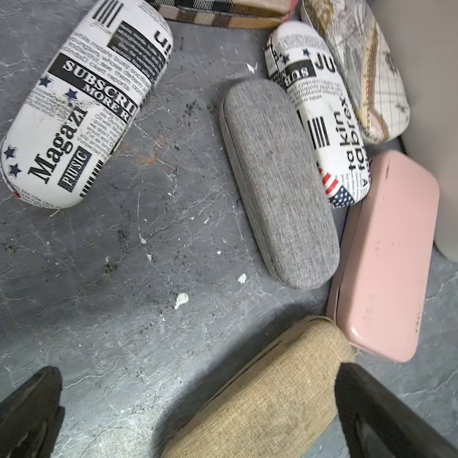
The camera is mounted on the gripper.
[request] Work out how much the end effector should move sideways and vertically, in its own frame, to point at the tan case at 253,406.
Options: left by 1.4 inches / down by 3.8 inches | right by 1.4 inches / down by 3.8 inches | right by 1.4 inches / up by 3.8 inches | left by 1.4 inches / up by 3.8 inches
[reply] right by 1.4 inches / down by 3.8 inches
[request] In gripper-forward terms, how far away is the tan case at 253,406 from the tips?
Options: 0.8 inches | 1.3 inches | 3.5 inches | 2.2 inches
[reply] 2.2 inches
